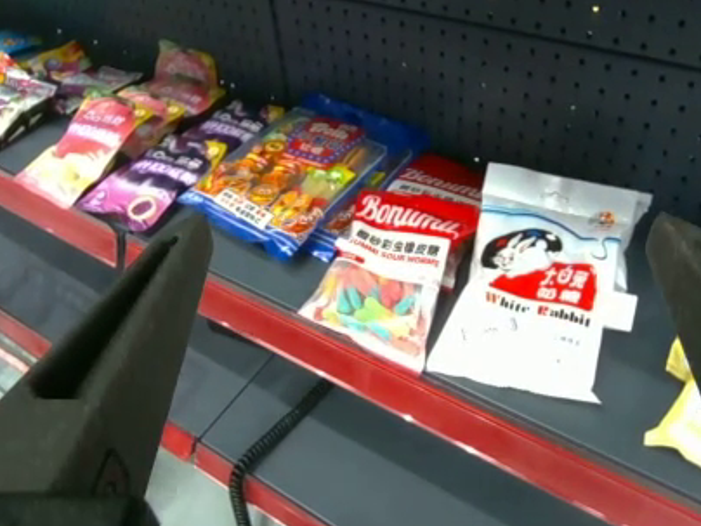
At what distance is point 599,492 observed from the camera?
17.14 inches

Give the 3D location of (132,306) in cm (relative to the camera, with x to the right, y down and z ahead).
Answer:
(-3.6, 0.7, 9.8)

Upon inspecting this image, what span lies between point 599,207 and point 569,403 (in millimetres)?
192

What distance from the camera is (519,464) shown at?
0.463 metres

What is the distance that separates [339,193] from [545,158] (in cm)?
23.5

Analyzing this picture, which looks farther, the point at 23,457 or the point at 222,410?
the point at 222,410

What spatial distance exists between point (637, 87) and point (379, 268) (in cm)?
29.8

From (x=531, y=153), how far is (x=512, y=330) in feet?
0.806

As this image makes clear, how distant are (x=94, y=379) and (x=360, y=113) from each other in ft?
2.110

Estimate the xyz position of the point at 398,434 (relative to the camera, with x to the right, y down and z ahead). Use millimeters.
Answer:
(75, 263, 874)

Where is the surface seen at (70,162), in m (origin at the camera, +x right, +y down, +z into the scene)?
(-0.340, -0.123, 0.717)

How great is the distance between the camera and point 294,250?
567 millimetres

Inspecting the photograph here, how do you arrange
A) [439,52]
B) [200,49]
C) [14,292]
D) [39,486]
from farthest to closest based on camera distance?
[14,292] → [200,49] → [439,52] → [39,486]

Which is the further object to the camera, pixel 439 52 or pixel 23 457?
pixel 439 52

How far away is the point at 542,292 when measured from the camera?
49.0cm

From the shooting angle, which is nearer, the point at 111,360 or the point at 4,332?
the point at 111,360

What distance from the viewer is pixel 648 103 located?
525mm

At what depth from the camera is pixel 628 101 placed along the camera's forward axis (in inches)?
21.02

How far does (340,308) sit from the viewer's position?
1.736ft

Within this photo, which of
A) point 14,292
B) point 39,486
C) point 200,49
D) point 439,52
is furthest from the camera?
point 14,292

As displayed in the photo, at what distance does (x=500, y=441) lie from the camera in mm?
465

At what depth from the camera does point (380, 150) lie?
2.161 ft

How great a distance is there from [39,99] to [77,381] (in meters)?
0.847
